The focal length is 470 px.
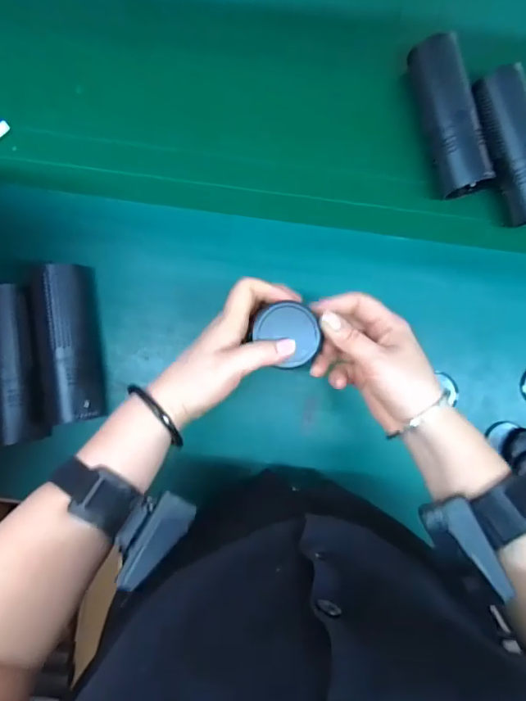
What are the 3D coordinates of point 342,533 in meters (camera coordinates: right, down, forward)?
(0.053, 0.123, 0.318)

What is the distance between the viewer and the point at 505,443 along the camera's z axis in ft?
1.705

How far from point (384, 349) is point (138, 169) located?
50.6cm

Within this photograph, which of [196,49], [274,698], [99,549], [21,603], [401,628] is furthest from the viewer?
[196,49]

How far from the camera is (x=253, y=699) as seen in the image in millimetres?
165

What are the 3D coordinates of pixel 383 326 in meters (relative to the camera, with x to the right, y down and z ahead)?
(0.096, -0.019, 0.378)

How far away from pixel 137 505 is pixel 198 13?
63.2 centimetres

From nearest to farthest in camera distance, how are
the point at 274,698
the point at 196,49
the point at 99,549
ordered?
the point at 274,698 < the point at 99,549 < the point at 196,49

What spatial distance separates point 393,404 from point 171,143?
532 mm

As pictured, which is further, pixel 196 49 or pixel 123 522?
pixel 196 49

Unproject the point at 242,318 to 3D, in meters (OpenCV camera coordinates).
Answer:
(-0.016, -0.025, 0.372)

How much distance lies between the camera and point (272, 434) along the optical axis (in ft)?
1.748

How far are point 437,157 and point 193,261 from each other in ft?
0.962

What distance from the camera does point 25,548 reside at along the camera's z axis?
29.3 centimetres

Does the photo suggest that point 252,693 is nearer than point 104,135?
Yes

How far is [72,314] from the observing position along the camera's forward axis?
1.632 ft

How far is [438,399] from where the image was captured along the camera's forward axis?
354mm

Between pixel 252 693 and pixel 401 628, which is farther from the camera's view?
pixel 401 628

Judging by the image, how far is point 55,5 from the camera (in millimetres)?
675

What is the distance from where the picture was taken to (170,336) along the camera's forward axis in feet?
1.760

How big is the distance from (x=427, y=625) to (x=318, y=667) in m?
0.069

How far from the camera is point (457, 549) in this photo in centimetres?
30.2

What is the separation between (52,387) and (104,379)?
5.4 cm
